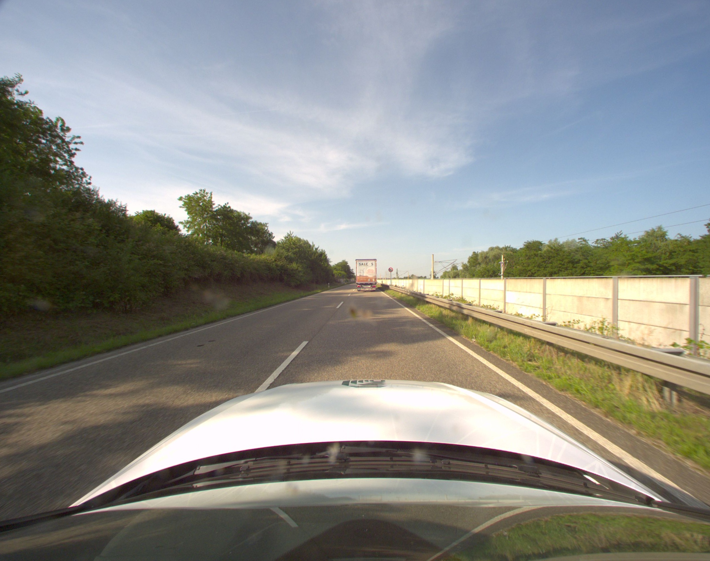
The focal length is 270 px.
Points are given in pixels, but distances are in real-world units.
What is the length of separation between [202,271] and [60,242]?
9078 mm

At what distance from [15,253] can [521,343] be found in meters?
13.7

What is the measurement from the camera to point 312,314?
12.1 m

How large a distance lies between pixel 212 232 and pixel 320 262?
66.2 feet

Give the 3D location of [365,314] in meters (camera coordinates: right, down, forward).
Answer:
(0.26, 1.56, 11.70)

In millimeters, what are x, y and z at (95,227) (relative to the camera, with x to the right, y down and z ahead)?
(-10215, -1972, 10251)

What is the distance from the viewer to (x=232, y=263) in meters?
23.1

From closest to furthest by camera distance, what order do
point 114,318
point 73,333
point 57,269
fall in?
1. point 73,333
2. point 57,269
3. point 114,318

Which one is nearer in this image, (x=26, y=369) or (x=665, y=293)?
(x=26, y=369)

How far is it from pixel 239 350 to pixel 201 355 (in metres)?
0.72

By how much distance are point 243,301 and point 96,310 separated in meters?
9.31

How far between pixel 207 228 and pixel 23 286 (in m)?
37.2

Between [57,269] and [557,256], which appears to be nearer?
[57,269]

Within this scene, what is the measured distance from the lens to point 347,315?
1145cm

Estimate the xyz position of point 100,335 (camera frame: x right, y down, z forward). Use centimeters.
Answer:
(-775, 166, 794)

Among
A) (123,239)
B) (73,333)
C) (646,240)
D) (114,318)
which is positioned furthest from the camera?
(646,240)

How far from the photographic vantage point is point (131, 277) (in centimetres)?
1030

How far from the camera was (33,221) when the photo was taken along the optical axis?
8.63 meters

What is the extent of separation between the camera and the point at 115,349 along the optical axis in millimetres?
5972

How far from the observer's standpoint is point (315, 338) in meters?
6.98

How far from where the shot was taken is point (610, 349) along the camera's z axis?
11.5 feet

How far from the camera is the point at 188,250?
18.2 meters

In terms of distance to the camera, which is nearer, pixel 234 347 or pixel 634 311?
pixel 234 347
